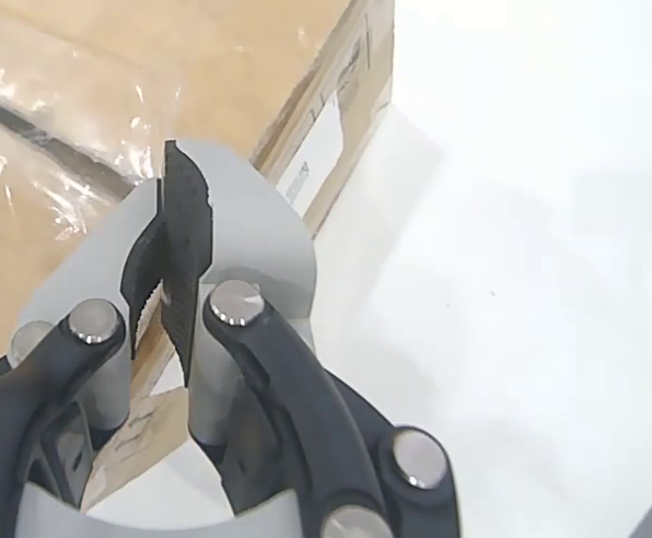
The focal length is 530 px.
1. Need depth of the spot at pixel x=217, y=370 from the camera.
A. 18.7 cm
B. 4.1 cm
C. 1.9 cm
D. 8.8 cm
D
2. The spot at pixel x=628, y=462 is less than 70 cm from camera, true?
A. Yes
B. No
A
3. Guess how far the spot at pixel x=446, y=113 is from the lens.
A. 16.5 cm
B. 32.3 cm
B
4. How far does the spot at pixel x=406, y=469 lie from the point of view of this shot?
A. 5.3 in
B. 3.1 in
B
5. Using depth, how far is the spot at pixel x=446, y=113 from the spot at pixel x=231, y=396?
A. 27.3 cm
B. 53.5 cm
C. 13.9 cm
A
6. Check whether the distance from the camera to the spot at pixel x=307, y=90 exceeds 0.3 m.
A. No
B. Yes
A
